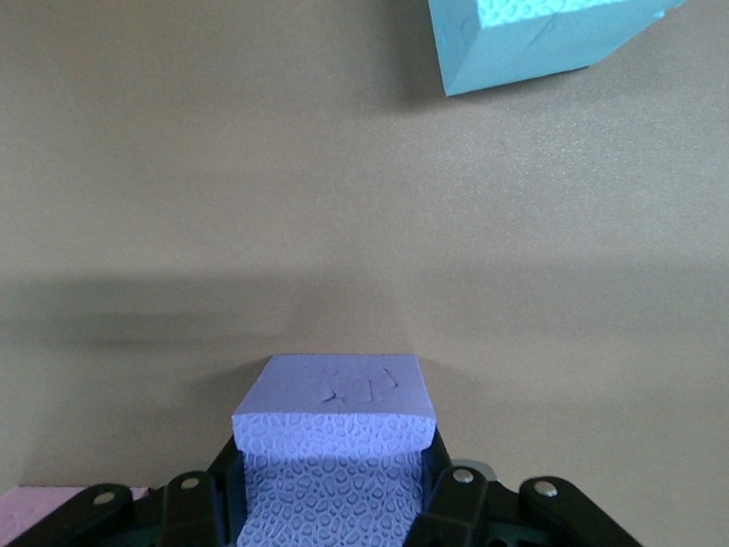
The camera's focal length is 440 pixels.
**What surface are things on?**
A plain, smooth greyish-beige surface

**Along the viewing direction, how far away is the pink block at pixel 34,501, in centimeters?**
I'd say 19.1 centimetres.

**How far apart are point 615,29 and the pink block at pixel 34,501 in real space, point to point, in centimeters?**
28.6 centimetres

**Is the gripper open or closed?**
The gripper is closed around a block.

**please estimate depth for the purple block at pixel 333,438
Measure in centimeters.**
The purple block at pixel 333,438 sits about 12.4 centimetres away.

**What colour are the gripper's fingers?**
Black

